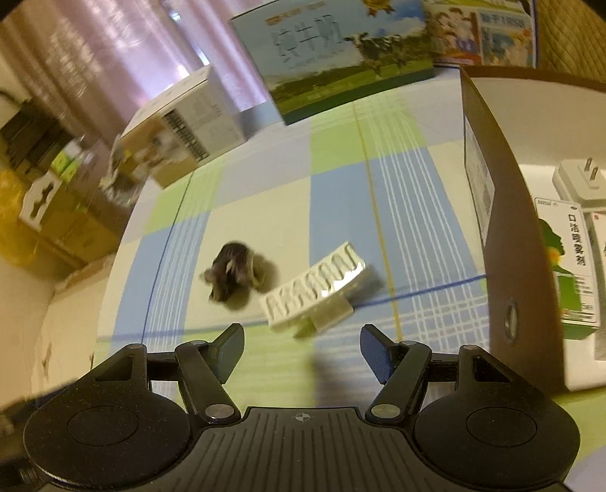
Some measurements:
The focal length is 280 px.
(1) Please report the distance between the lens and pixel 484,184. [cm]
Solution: The camera is 17.6cm from pixel 484,184.
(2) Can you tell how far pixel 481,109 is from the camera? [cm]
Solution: It's roughly 14.5cm from the lens.
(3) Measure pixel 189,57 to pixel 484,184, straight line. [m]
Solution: Around 1.404m, point to point.
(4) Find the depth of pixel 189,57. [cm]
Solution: 100.3cm, roughly.
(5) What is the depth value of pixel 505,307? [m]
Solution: Pixel 505,307 sits about 0.137m away.
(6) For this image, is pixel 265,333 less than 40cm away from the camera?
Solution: Yes
